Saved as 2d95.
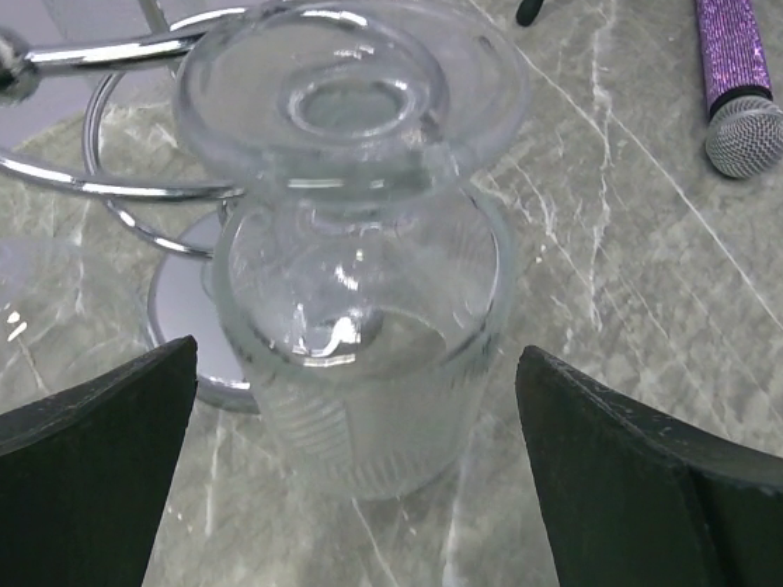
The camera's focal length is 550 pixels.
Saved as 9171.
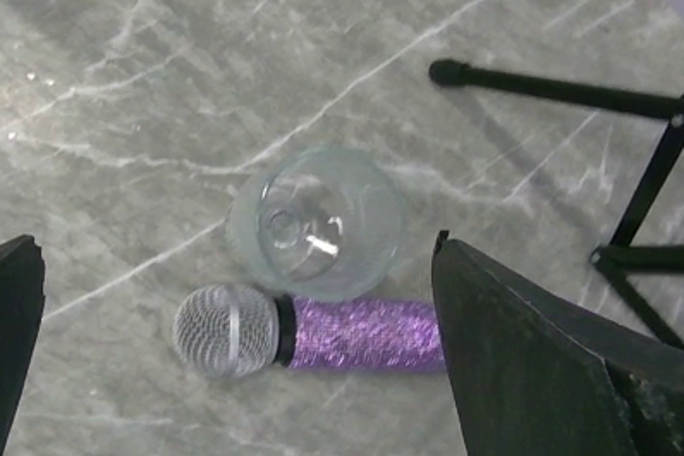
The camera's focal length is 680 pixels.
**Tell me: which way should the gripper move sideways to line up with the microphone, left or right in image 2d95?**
right

